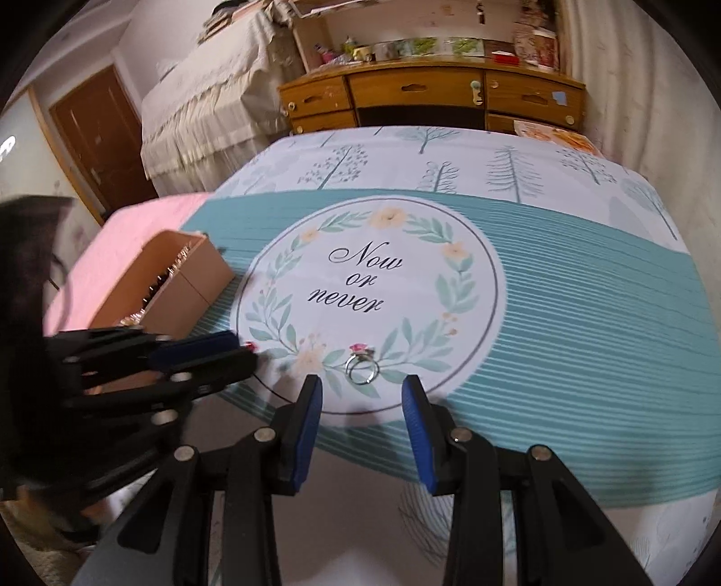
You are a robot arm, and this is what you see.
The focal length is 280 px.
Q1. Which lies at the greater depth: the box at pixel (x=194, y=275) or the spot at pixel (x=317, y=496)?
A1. the box at pixel (x=194, y=275)

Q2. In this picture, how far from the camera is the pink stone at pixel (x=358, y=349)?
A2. 16.2 centimeters

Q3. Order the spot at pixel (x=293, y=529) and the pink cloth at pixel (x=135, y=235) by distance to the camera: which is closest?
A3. the spot at pixel (x=293, y=529)

